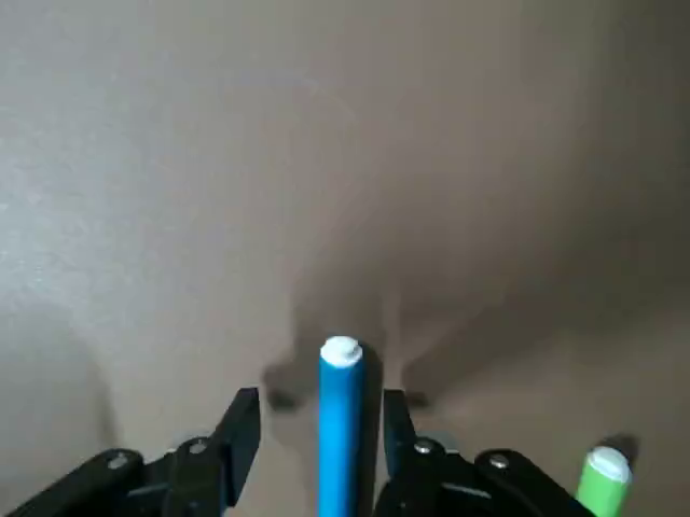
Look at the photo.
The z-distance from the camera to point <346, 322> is 15.2 cm.
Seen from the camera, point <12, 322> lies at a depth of 14.9 cm.
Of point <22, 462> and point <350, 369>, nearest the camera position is point <350, 369>.
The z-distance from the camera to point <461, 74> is 12.8 cm.
